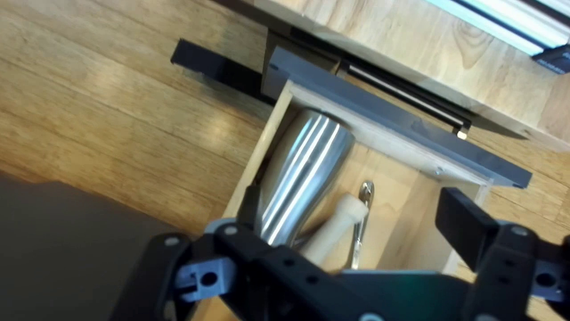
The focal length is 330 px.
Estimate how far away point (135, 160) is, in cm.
101.3
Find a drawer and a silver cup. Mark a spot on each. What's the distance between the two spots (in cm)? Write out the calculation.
Drawer: pixel (410, 156), depth: about 40.1 cm
Silver cup: pixel (315, 144), depth: about 37.2 cm
Difference in the image plane: about 12.0 cm
Depth difference = 40.1 - 37.2 = 2.9 cm
Total distance = sqrt(difference in the image plane^2 + depth difference^2) = sqrt(12.0^2 + 2.9^2) = 12.3 cm
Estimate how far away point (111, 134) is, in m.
1.006
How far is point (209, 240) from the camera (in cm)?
11.5
